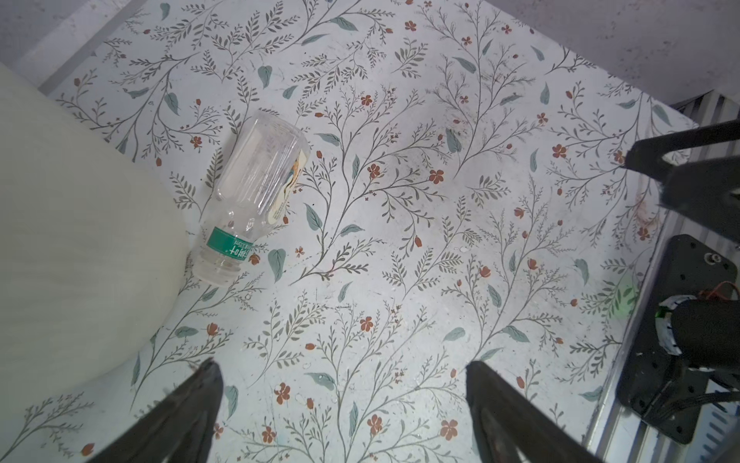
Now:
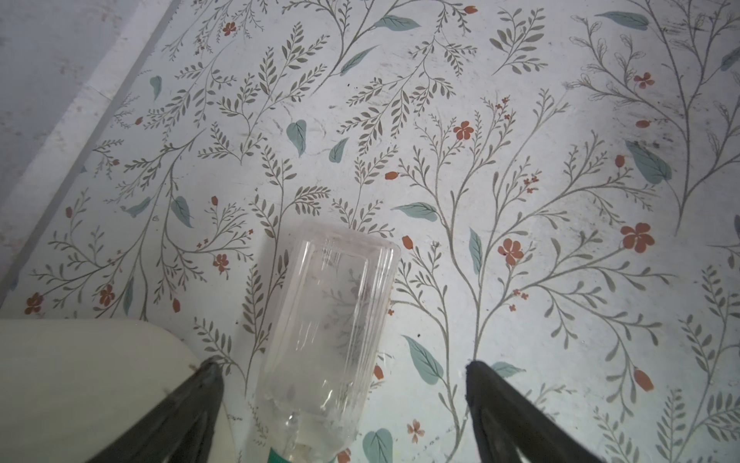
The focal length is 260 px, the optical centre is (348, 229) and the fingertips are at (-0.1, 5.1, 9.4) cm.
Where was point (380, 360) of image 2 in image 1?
[288, 214]
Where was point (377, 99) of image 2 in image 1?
[321, 67]
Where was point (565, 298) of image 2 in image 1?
[394, 199]
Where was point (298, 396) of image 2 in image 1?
[238, 197]
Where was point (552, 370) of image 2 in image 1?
[377, 231]
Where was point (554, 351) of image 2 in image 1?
[381, 222]
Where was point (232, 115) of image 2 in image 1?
[221, 49]
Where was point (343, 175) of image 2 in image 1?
[289, 107]
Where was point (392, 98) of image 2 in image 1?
[330, 69]
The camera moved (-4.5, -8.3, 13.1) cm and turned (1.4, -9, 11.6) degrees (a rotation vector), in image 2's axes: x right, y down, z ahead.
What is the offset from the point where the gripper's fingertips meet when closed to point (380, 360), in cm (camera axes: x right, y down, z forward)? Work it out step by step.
Match in image 1: (288, 214)
Lens distortion: small
With the camera's turn undone = (288, 214) rotated by (-1.4, 9, -11.6) degrees = (329, 229)
Shift in y = 229 − 360 = -131 px
Pixels from centre = 229 − 229 = 0 px
Depth = (focal length × move down − pixels from centre × move ahead) / shift = (260 × (-8.3) − 0 × 13.1) / (-131) = (-2158 − 0) / (-131) = -2158 / (-131) = 16.5 cm
Right of the camera ≈ 2.0 cm
Down from the camera ≈ 7.8 cm
From the fingertips = (right, down, depth) − fingertips = (2.0, 7.8, 16.5) − (-0.1, 5.1, 9.4) = (2.1, 2.7, 7.1) cm
Between the fingers? no
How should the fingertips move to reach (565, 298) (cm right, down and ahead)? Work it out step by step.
Match in image 1: (394, 199)
Lens distortion: small
With the camera's turn undone = (394, 199) rotated by (-1.4, 9, -11.6) degrees = (430, 191)
Shift in x = 430 − 565 = -135 px
Pixels from centre = 430 − 348 = 82 px
Depth = (focal length × move right − pixels from centre × move ahead) / shift = (260 × (-4.5) − 82 × 13.1) / (-135) = (-1170 − 1074.2) / (-135) = -2244.2 / (-135) = 16.6 cm
Right of the camera ≈ 14.0 cm
Down from the camera ≈ 4.2 cm
From the fingertips = (right, down, depth) − fingertips = (14.0, 4.2, 16.6) − (-0.1, 5.1, 9.4) = (14.1, -0.9, 7.2) cm
Between the fingers? no
